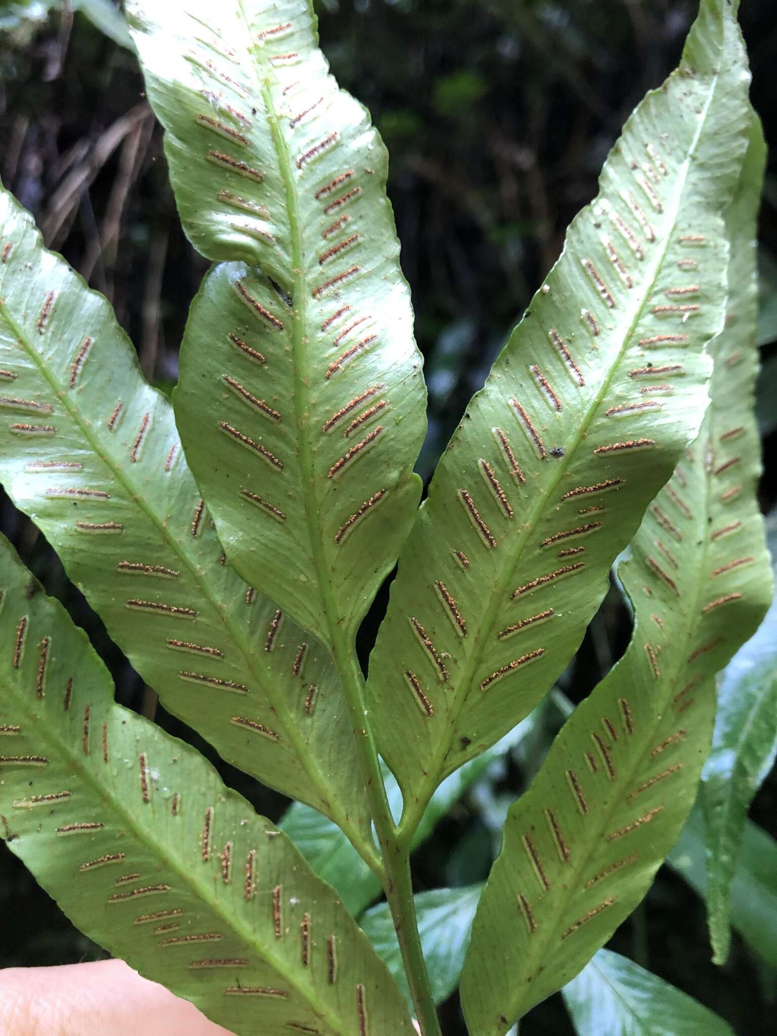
Q: Compute the norm of the vector from the spot at pixel (6,768) to the leaf midrib at (558,476). Measure in millimeters.
A: 99 mm
Q: Compute the norm of the vector from the spot at pixel (736,112) to the spot at pixel (88,425). Measure in millimeters.
A: 121 mm
Q: What distance is the spot at pixel (6,768) from the camera at in millimeters?
A: 138 mm
Q: How far does the leaf midrib at (558,476) lie from the point of view of this shot in millimeters?
A: 138 mm
Q: How far back from the lens is the spot at pixel (180,798) in millimeters?
A: 143 mm
Q: what is distance of the spot at pixel (88,425) to the camera
Measure in millimeters.
A: 145 mm
Q: In this picture, how far from the camera is the spot at pixel (736,112) in millimeters?
A: 147 mm
